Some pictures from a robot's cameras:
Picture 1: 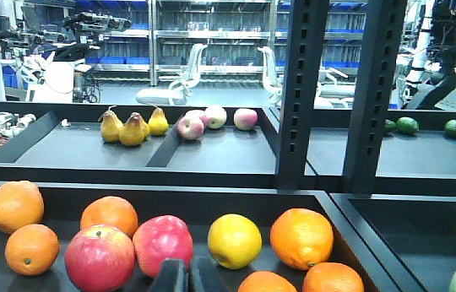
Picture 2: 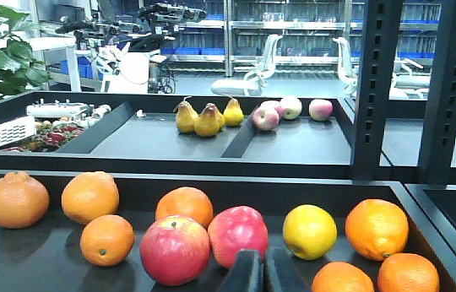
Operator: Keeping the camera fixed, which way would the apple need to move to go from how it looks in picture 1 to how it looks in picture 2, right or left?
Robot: Right.
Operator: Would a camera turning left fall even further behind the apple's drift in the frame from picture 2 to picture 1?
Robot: No.
